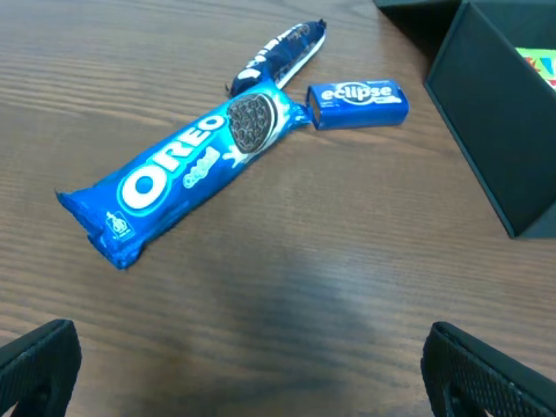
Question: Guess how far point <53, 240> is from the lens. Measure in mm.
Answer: 228

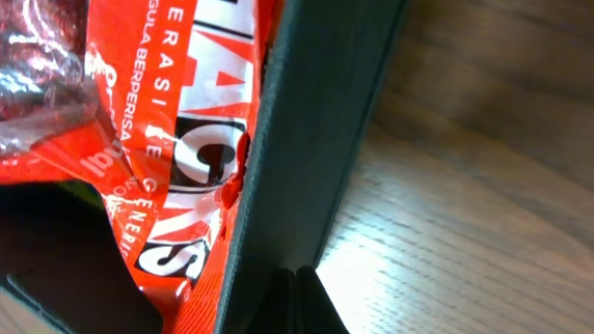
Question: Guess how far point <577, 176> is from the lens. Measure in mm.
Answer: 107

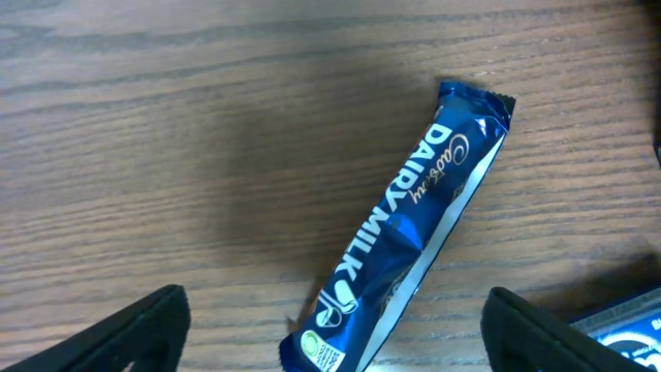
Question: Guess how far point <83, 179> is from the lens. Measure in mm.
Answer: 181

